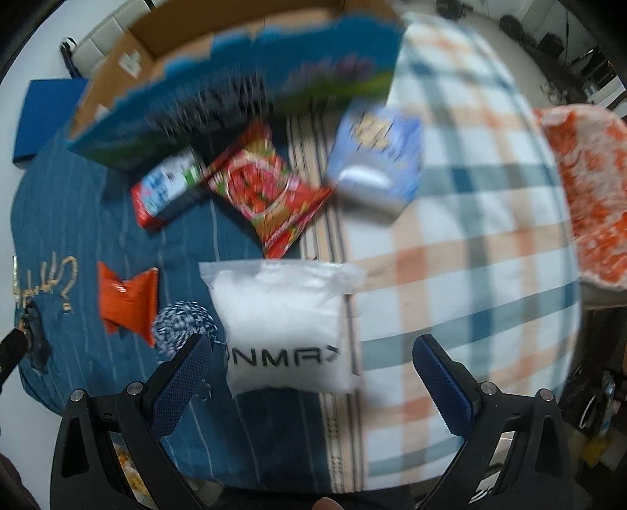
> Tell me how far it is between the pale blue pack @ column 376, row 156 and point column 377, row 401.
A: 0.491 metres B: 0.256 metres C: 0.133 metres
B
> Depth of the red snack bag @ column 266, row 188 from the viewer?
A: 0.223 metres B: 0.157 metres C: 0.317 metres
A
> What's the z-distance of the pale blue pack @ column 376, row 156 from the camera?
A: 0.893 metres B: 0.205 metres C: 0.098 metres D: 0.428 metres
B
